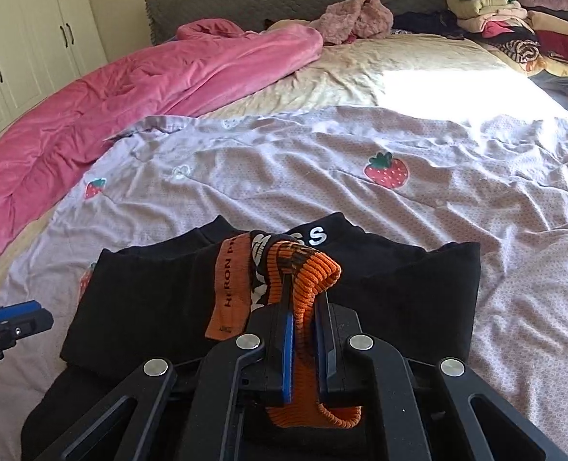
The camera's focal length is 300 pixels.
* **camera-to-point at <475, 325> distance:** 7.6 inches.
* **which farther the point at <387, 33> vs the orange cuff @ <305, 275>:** The point at <387, 33>.
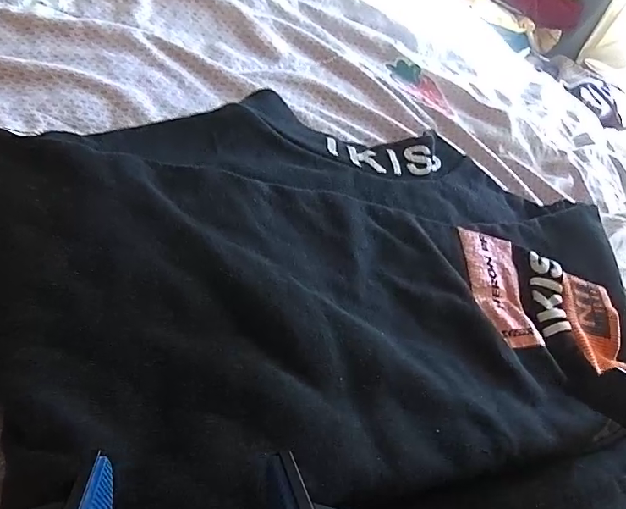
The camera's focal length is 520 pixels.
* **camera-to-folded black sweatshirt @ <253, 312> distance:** 6.5 inches.
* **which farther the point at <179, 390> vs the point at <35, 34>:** The point at <35, 34>.
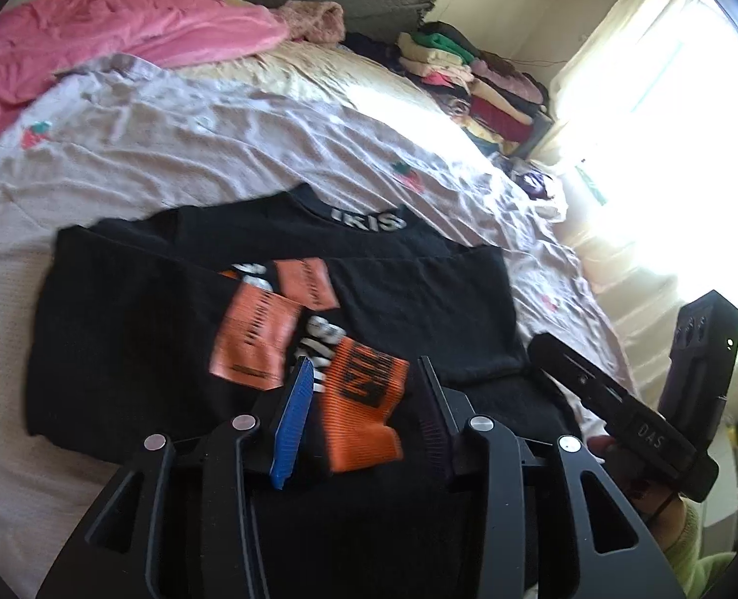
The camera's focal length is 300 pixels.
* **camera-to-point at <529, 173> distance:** 57.0 inches.
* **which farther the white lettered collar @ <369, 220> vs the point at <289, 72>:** The point at <289, 72>.
